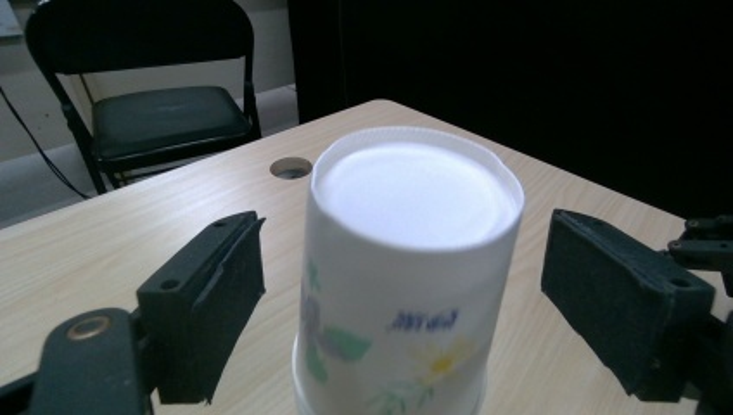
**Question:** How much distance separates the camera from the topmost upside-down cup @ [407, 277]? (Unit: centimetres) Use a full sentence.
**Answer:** In this image, the depth of the topmost upside-down cup @ [407, 277] is roughly 8.2cm.

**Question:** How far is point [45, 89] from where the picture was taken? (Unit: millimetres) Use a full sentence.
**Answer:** The camera is separated from point [45, 89] by 1142mm.

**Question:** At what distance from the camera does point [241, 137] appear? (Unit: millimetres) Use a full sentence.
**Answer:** The distance from the camera to point [241, 137] is 1034mm.

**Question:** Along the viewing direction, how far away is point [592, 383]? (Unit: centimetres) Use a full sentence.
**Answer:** Relative to the camera, point [592, 383] sits at a depth of 25.0cm.

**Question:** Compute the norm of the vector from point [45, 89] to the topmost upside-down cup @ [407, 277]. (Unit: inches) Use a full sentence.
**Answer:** Measured in 3D, the distance from point [45, 89] to the topmost upside-down cup @ [407, 277] is 59.1in.

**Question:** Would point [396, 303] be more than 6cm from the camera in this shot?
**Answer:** yes

